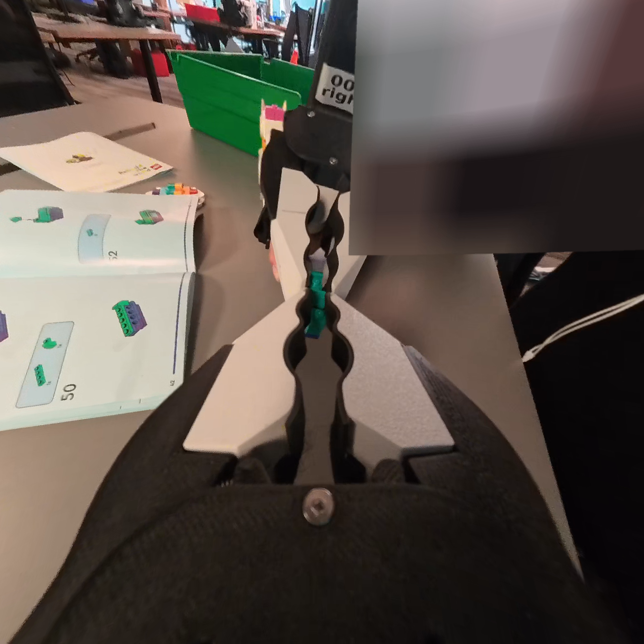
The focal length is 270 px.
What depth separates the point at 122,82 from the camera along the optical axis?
379.1 centimetres

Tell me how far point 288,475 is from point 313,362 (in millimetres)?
76

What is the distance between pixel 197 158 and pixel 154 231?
0.820ft

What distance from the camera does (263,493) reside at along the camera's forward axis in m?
0.052

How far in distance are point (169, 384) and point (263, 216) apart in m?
0.127

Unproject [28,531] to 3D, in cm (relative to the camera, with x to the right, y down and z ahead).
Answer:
(-13.1, 9.3, 12.0)

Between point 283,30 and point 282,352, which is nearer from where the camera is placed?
point 282,352

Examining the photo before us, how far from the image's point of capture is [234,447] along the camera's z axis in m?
0.064

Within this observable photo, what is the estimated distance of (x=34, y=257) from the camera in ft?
0.695

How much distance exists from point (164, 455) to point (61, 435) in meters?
0.139

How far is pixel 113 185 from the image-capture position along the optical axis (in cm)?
32.7

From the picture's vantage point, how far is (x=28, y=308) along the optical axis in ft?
0.596

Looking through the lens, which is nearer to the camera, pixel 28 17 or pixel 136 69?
pixel 28 17

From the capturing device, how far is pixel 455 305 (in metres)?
0.266

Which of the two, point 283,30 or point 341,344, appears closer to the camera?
point 341,344

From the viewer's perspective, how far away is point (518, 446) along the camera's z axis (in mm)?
177

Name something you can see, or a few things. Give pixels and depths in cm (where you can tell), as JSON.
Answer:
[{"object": "grey table", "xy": [226, 244], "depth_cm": 28.2}, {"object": "green bin", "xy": [226, 97], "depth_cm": 41.3}, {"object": "open instruction booklet", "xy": [94, 296], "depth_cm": 19.6}, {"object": "colourful lego strip", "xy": [177, 190]}]

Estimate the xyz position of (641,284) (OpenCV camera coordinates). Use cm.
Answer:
(19.8, -2.3, 16.8)
